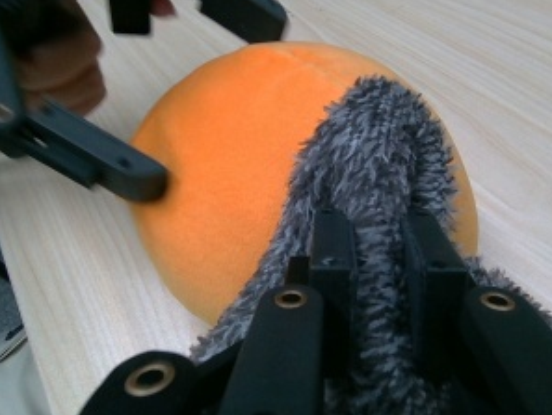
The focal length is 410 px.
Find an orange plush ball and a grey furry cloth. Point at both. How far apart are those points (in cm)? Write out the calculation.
Orange plush ball: at (225, 131), depth ≈ 13.2 cm
Grey furry cloth: at (372, 172), depth ≈ 9.6 cm
Offset across the image ≈ 4.7 cm
Depth offset = 13.2 − 9.6 = 3.6 cm
Distance = √(offset across the image² + depth offset²) = √(4.7² + 3.6²) = 5.9 cm
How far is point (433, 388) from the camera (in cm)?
7.6
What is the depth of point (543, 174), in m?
0.219
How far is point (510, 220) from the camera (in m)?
0.204
